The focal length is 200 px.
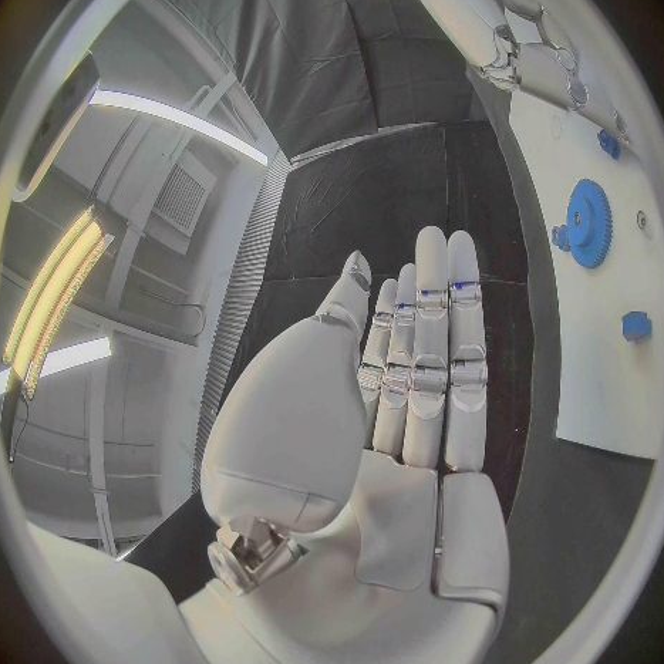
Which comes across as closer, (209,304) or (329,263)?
(329,263)

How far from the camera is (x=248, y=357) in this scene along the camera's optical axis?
1063 millimetres

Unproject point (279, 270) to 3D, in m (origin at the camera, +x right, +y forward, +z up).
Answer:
(-0.312, 1.088, 0.290)

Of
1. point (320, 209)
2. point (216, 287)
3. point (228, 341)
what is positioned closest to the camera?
point (320, 209)

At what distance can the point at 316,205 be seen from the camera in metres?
1.048

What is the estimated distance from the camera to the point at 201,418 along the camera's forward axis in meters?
1.266

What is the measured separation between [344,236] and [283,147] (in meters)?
0.897

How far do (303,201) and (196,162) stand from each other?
1646mm

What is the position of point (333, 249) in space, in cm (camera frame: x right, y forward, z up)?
(0.6, 90.9, 32.5)

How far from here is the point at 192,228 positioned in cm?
168.4

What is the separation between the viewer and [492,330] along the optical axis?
49.7 centimetres

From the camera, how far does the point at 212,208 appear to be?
5.965 ft

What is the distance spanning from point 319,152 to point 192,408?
6.325 ft

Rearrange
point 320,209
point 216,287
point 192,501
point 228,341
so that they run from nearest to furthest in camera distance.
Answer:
1. point 192,501
2. point 320,209
3. point 228,341
4. point 216,287

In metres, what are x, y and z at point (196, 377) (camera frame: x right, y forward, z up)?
(-1.168, 1.401, -0.308)

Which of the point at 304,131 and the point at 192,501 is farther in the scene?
the point at 304,131

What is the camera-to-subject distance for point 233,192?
5.997 ft

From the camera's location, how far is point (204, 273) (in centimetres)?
164.8

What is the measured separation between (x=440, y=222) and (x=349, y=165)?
0.651 m

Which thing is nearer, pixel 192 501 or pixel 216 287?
pixel 192 501

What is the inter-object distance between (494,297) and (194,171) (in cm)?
268.2

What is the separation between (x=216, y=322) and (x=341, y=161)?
1321mm

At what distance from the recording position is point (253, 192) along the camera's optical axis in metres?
1.596
